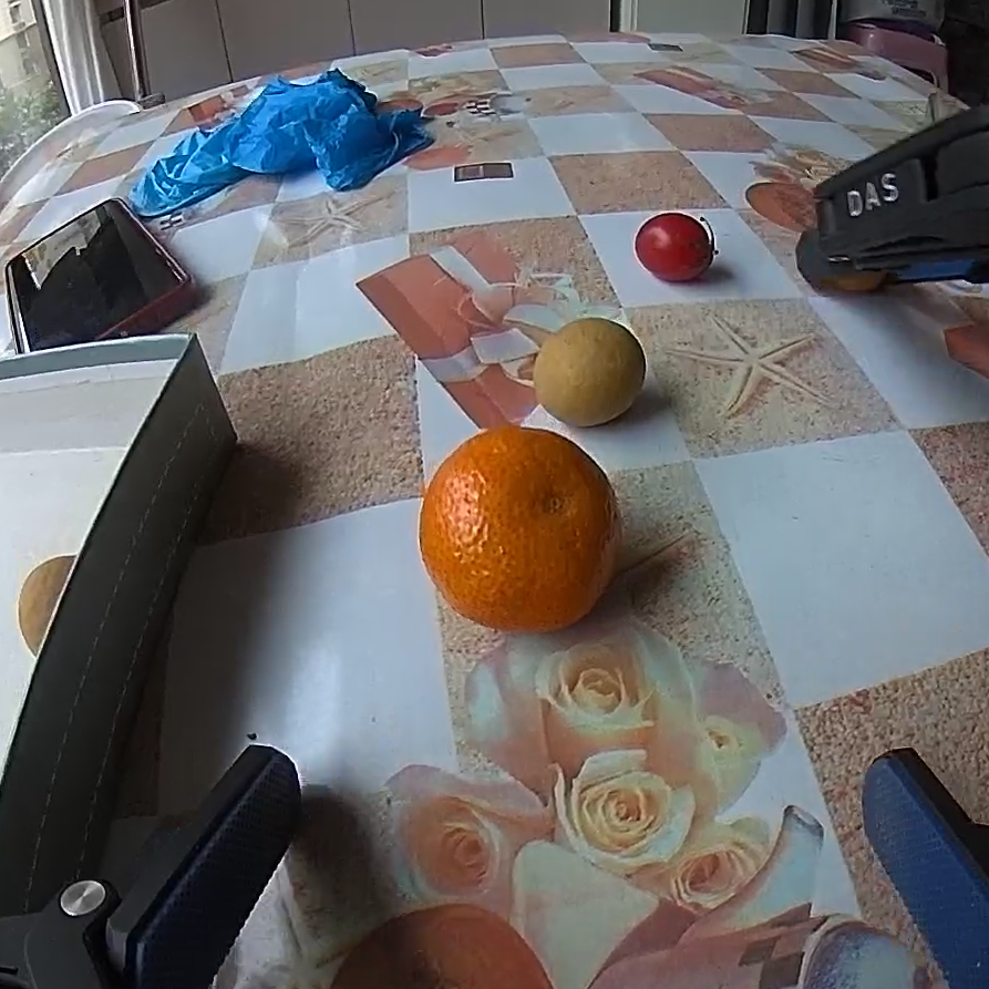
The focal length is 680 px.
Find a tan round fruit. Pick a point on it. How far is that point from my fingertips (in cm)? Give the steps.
Where the fingertips would meet: at (579, 734), depth ≈ 13.1 cm
Tan round fruit: at (587, 366), depth ≈ 15.3 cm
Ahead = object depth − fingertip depth = 15.3 − 13.1 = 2.2 cm
Right of the fingertips ≈ 0.2 cm
Down from the fingertips ≈ -7.9 cm
Straight-line distance = √(ahead² + right² + down²) = √(2.2² + 0.2² + (-7.9)²) = 8.2 cm
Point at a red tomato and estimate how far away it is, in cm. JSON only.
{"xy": [673, 245], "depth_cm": 19.8}
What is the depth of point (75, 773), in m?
0.10
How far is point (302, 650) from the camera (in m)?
0.13
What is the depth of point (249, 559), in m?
0.14
